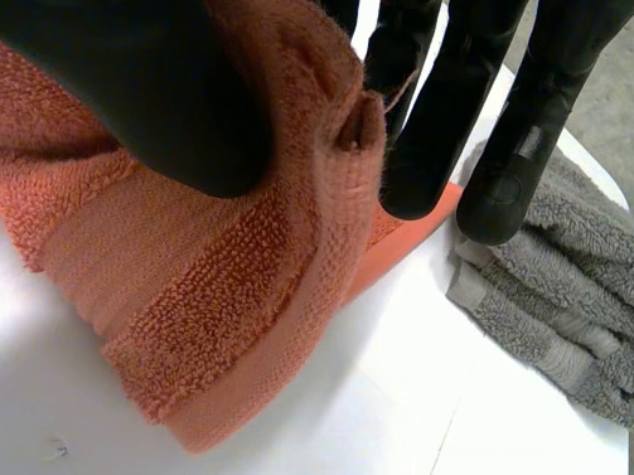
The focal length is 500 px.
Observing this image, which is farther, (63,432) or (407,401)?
(407,401)

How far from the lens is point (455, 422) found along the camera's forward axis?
243 mm

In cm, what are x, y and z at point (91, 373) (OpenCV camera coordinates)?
(-7.5, 4.5, 16.8)

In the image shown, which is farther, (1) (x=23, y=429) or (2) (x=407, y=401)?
(2) (x=407, y=401)

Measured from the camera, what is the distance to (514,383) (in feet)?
0.928

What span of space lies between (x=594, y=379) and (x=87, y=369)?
271 mm

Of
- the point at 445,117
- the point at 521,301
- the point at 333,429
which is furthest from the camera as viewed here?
the point at 521,301

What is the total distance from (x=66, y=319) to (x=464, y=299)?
0.204 meters

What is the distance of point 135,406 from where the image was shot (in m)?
0.170

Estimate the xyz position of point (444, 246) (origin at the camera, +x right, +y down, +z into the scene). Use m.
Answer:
(0.082, 0.006, 0.317)

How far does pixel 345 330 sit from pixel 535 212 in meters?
0.115

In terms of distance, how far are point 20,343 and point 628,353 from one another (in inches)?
11.69

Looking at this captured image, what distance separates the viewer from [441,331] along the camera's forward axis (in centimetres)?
27.3

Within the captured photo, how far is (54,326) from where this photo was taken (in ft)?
0.556

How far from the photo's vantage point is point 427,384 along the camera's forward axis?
0.810 ft

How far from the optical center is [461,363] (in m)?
0.268

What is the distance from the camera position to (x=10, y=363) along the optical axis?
0.516ft

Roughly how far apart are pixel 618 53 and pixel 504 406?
0.504 meters

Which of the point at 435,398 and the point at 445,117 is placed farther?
the point at 435,398

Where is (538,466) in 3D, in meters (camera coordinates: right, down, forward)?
(0.118, 0.122, 0.258)

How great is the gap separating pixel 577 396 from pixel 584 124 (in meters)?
0.451

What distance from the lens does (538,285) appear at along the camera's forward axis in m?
0.266

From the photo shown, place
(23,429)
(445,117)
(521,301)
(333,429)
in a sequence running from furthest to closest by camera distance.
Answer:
(521,301)
(333,429)
(23,429)
(445,117)
